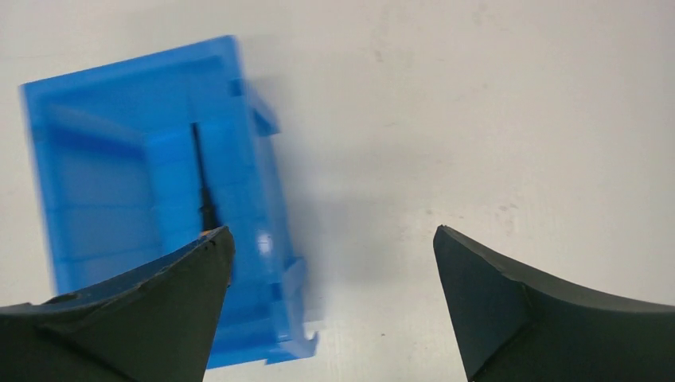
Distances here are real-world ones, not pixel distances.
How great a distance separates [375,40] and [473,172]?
164 mm

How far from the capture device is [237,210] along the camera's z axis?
1.095 feet

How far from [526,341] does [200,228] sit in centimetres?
30.9

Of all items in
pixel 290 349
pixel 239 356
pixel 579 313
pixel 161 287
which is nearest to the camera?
pixel 579 313

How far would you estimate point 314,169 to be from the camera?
0.338 m

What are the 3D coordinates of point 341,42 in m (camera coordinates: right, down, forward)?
(0.003, -0.153, 0.346)

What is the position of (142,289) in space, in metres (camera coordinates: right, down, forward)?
(-0.047, 0.023, 0.082)

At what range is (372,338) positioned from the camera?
1.065 feet

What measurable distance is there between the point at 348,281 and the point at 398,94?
18.9 cm

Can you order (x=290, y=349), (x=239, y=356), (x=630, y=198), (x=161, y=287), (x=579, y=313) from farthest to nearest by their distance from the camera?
(x=630, y=198) > (x=239, y=356) > (x=290, y=349) > (x=161, y=287) > (x=579, y=313)

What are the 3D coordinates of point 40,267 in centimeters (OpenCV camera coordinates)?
(-29.9, 7.4, 34.3)

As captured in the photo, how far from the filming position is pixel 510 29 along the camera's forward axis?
34.1 cm

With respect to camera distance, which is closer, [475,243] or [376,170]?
[475,243]

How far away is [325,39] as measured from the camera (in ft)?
1.138

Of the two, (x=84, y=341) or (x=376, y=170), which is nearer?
(x=84, y=341)

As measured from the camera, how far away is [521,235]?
0.325 meters

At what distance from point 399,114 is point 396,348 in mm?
224

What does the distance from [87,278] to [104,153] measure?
105 millimetres

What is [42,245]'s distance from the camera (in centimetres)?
34.5

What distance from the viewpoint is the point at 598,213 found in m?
0.324

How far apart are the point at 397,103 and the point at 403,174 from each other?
0.232 ft

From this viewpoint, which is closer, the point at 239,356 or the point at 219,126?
the point at 239,356

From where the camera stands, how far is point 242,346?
0.919 feet
